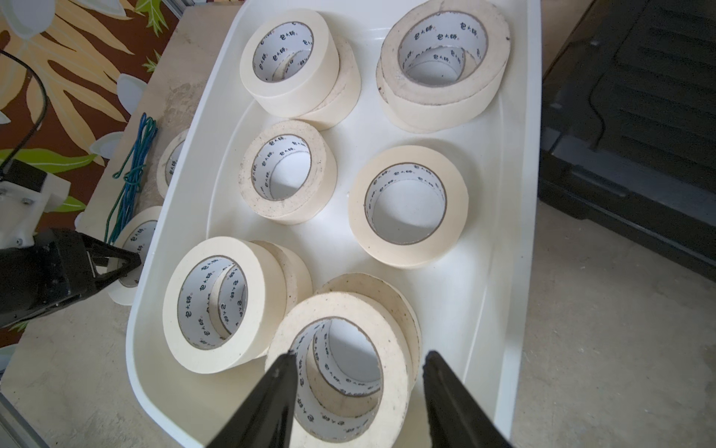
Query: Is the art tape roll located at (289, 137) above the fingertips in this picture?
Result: yes
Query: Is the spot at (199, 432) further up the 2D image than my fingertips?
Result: no
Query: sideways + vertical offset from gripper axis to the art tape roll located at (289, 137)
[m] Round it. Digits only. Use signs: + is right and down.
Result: -0.09, -0.04
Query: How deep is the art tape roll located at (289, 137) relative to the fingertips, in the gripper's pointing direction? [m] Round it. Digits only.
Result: 0.26
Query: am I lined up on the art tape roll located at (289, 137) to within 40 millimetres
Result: no
